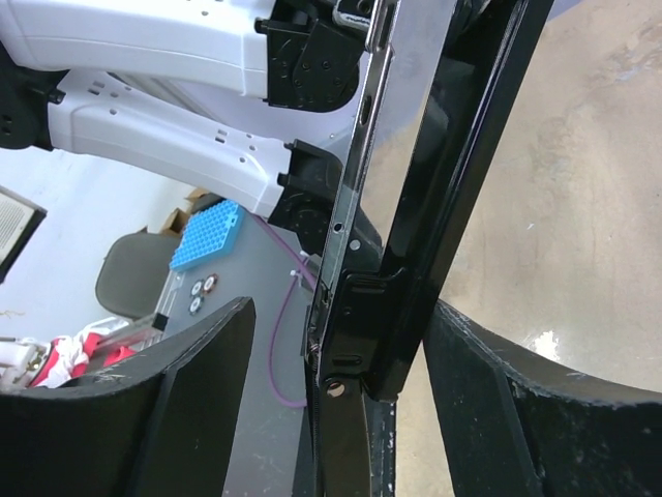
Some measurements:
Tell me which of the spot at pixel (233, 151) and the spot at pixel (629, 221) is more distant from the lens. The spot at pixel (233, 151).
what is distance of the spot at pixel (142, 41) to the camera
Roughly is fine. Roughly 11 in.
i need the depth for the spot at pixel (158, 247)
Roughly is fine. Roughly 52 in.
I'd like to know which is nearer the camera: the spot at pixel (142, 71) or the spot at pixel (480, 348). The spot at pixel (480, 348).
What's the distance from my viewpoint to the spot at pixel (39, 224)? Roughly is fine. Roughly 75 in.
